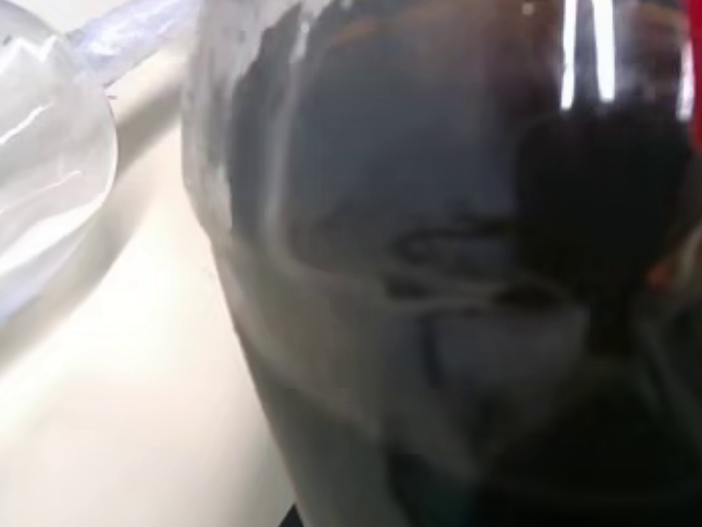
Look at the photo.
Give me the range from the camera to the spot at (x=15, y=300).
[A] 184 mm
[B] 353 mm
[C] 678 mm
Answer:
A
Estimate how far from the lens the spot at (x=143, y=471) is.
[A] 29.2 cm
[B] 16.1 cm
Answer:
B
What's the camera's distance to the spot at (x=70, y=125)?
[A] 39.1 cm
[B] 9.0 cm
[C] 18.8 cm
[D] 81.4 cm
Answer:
C
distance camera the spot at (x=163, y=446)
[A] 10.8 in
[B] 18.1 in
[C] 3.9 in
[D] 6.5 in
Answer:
D
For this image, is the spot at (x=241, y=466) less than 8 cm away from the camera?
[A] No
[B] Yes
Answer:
A
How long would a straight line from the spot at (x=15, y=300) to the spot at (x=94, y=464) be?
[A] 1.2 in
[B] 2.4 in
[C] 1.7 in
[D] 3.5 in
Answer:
C
